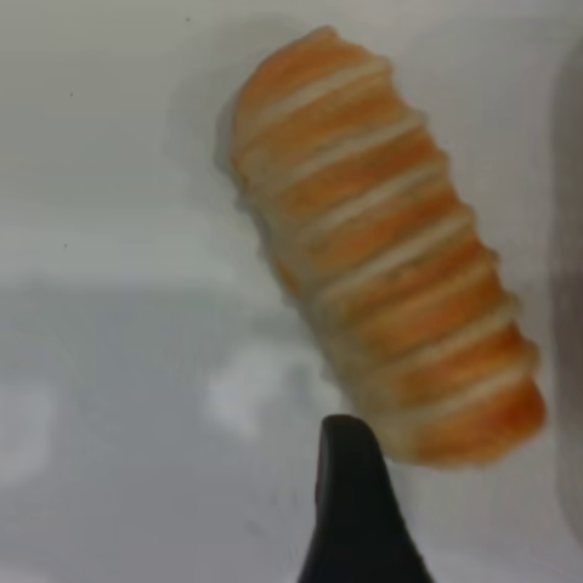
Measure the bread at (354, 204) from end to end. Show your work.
Physical size ≈ 14.3 cm
Edges: (276, 53), (488, 462)
Apparent size = sqrt((488 - 276)^2 + (462 - 53)^2) = 461 px
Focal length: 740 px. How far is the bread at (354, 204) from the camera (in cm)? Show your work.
Distance = focal length * physical size / apparent size = 740 * 14.3 / 461 = 23.0 cm
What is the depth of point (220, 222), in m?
0.259
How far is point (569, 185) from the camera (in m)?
0.281
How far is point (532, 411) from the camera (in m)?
0.232
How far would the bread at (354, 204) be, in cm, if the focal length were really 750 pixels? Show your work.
Distance = focal length * physical size / apparent size = 750 * 14.3 / 461 = 23.3 cm
